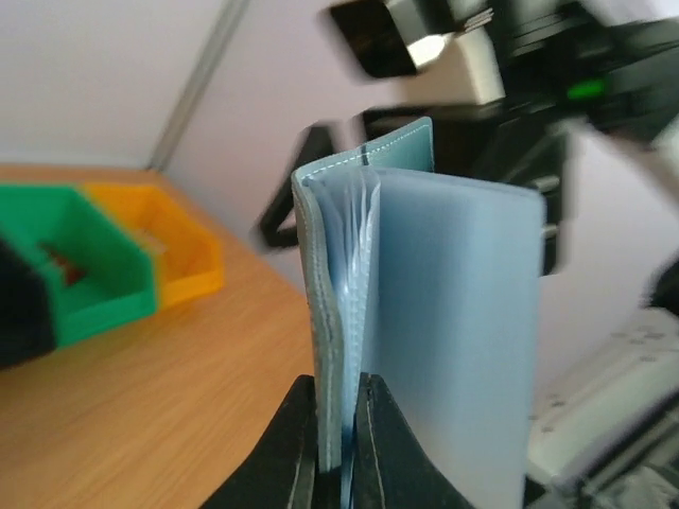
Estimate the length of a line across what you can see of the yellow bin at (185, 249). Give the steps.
Physical size ≈ 18.6 cm
Edges: (129, 184), (203, 294)
Apparent size = √((203 - 129)² + (294 - 184)²) = 133 px
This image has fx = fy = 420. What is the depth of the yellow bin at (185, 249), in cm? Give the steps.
Distance = focal length × physical size / apparent size = 420 × 18.6 / 133 = 58.7 cm
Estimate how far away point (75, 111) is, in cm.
65.5
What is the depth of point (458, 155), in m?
0.189
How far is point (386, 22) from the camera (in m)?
0.177
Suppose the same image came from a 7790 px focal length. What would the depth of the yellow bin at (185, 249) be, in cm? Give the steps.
Distance = focal length × physical size / apparent size = 7790 × 18.6 / 133 = 1089.4 cm
